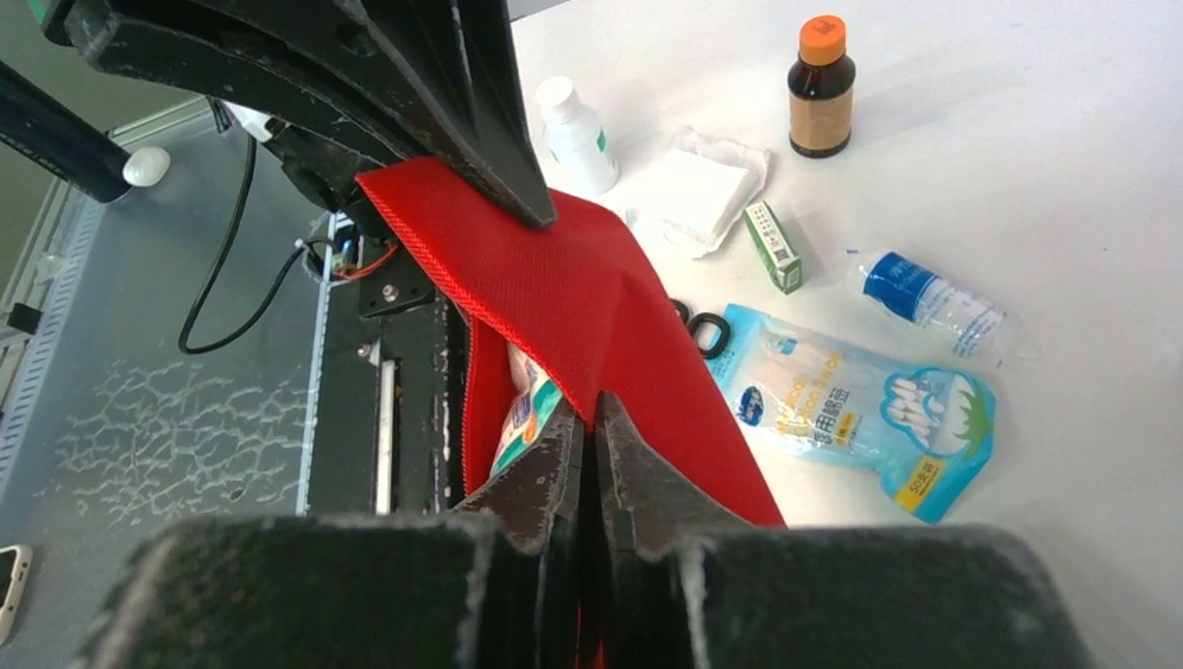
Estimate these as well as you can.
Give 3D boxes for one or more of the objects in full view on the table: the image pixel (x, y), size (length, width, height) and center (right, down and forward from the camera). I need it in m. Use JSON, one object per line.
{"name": "white plastic bottle", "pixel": [967, 324], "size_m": [0.095, 0.043, 0.031], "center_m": [0.207, -0.013, 0.362]}
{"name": "green and white box", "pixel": [780, 258], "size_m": [0.059, 0.021, 0.033], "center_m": [0.124, -0.057, 0.412]}
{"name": "brown medicine bottle", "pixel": [822, 78], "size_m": [0.039, 0.036, 0.096], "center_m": [0.162, -0.166, 0.419]}
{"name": "white gauze packet", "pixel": [694, 195], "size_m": [0.107, 0.086, 0.018], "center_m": [0.083, -0.115, 0.466]}

